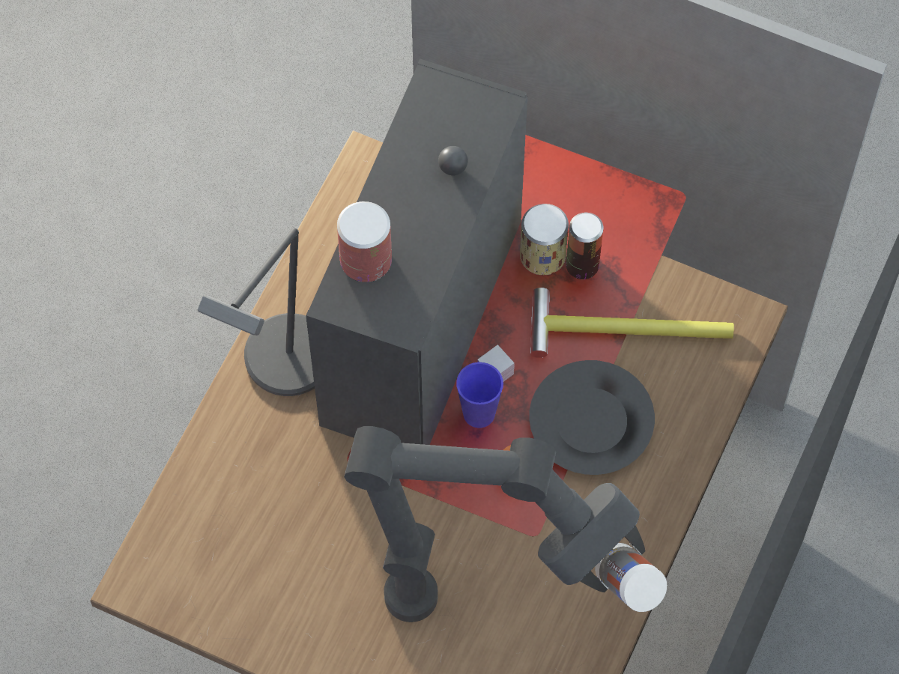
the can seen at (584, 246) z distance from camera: 3.78 m
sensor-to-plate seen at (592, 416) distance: 3.78 m
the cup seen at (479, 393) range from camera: 3.78 m
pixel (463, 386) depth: 3.73 m
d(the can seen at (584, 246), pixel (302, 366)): 0.48 m
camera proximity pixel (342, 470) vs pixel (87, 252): Pixel (342, 470)
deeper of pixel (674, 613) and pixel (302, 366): Pixel (674, 613)
